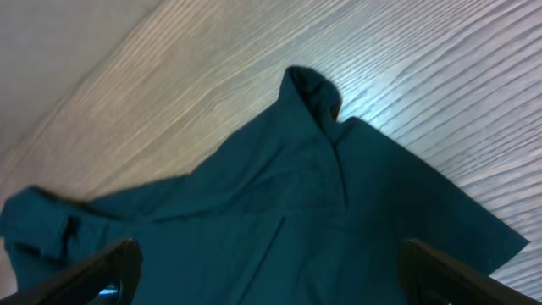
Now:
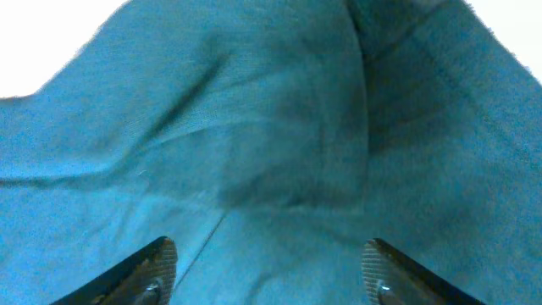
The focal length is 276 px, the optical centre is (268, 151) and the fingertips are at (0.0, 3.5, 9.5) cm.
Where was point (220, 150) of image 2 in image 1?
[279, 189]
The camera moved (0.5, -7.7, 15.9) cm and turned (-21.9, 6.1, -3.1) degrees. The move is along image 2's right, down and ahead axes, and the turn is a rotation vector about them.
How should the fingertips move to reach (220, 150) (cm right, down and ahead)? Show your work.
In image 1: (279, 189)
Lens distortion: small
With the camera's turn undone = (279, 189) rotated by (21.9, -6.1, 3.1) degrees = (250, 82)
Disparity in y = 82 - 150 = -68 px
Pixels from centre = 82 - 151 = -69 px
Depth = (focal length × move down - pixels from centre × move ahead) / disparity = (276 × (-7.7) - (-69) × 15.9) / (-68) = (-2125.2 - (-1097.1)) / (-68) = -1028.1 / (-68) = 15.1 cm
Right of the camera = (x - centre x) × depth / focal length = (220 - 268) × 15.1 / 276 = -2.6 cm
Down from the camera = (y - centre y) × depth / focal length = (150 - 151) × 15.1 / 276 = -0.1 cm
From the fingertips = (right, down, depth) - fingertips = (-2.6, -0.1, 15.1) - (0.0, 3.5, 9.5) = (-2.6, -3.6, 5.6) cm
Between the fingers? no
